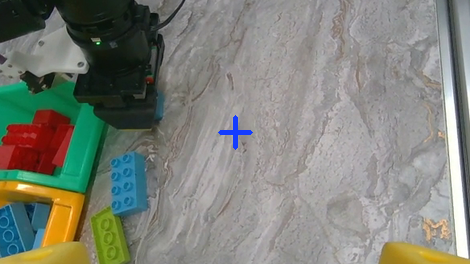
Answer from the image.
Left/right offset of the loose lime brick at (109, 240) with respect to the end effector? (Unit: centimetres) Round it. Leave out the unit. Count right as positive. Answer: -13
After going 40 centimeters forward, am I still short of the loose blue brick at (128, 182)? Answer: No
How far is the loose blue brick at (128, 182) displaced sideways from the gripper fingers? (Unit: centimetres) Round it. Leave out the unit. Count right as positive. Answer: -11
